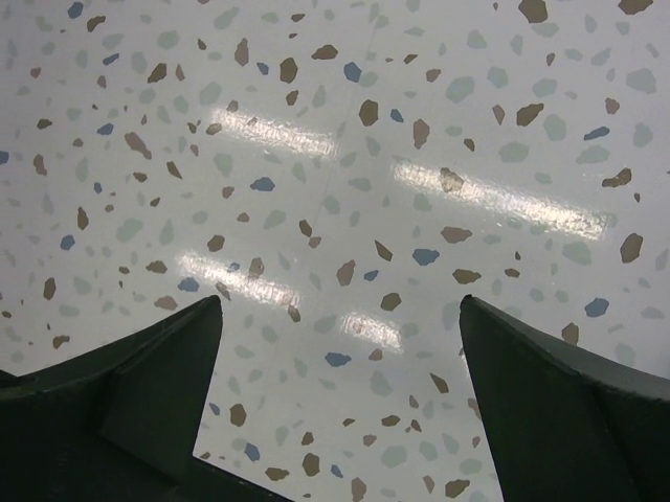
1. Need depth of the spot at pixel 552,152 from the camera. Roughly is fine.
28 centimeters.
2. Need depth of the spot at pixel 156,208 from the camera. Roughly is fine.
34 centimeters.
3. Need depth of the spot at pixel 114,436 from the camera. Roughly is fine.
8 centimeters.
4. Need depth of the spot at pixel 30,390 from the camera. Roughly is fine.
7 centimeters.
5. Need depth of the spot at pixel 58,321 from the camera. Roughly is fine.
36 centimeters.
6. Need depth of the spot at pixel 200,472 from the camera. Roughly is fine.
34 centimeters.
